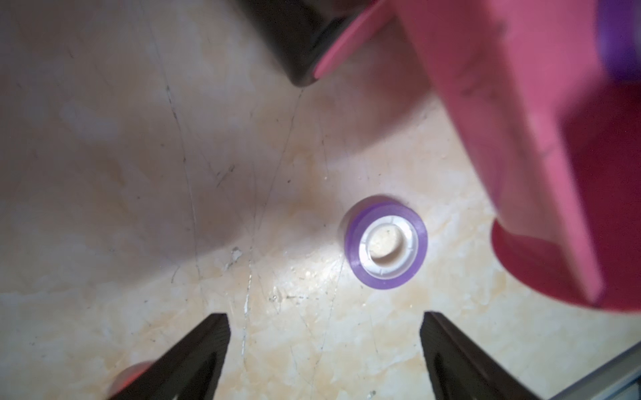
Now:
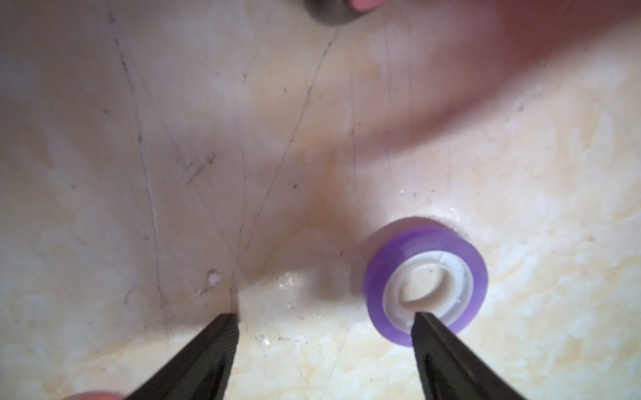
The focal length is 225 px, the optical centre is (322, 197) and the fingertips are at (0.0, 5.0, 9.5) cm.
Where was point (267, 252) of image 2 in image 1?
[273, 230]
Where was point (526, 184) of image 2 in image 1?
[439, 163]
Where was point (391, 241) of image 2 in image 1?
[358, 213]
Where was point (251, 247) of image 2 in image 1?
[262, 227]
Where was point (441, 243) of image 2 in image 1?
[391, 210]
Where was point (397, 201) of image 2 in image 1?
[357, 184]
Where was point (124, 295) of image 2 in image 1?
[171, 275]
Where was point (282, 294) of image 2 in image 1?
[286, 261]
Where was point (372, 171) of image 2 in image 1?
[338, 166]
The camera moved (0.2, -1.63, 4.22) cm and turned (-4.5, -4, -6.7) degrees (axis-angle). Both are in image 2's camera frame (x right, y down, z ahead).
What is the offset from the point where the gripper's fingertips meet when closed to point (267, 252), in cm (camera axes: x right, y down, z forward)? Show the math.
Match in image 1: (273, 230)
Lens distortion: small
Corrected for the turn = (273, 230) rotated by (4.5, 4, 6.7) degrees = (287, 207)
Parallax in y = 207 − 252 = -45 px
Pixels from centre = 207 − 197 = 10 px
Depth = (focal length × move down − pixels from centre × move ahead) / parallax = (225 × (-1.63) − 10 × 4.22) / (-45) = (-366.75 − 42.2) / (-45) = -408.95 / (-45) = 9.1 cm
Right of the camera = (x − centre x) × depth / focal length = (267 − 322) × 9.1 / 225 = -2.2 cm
Down from the camera = (y − centre y) × depth / focal length = (252 − 197) × 9.1 / 225 = 2.2 cm
From the fingertips = (right, down, depth) − fingertips = (-2.2, 2.2, 9.1) − (0.0, 5.0, 9.5) = (-2.2, -2.8, -0.4) cm
Would closing now pinch that exact spot? no
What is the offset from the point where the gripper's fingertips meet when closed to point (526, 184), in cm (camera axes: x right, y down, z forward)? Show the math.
Match in image 1: (439, 163)
Lens distortion: small
Corrected for the turn = (439, 163) rotated by (4.5, 4, 6.7) degrees = (466, 159)
Parallax in x = 466 − 526 = -60 px
Pixels from centre = 466 − 322 = 144 px
Depth = (focal length × move right − pixels from centre × move ahead) / parallax = (225 × 0.2 − 144 × 4.22) / (-60) = (45 − 607.68) / (-60) = -562.68 / (-60) = 9.4 cm
Right of the camera = (x − centre x) × depth / focal length = (526 − 322) × 9.4 / 225 = 8.5 cm
Down from the camera = (y − centre y) × depth / focal length = (184 − 197) × 9.4 / 225 = -0.5 cm
From the fingertips = (right, down, depth) − fingertips = (8.5, -0.5, 9.4) − (0.0, 5.0, 9.5) = (8.5, -5.5, -0.1) cm
Would closing now pinch that exact spot? no
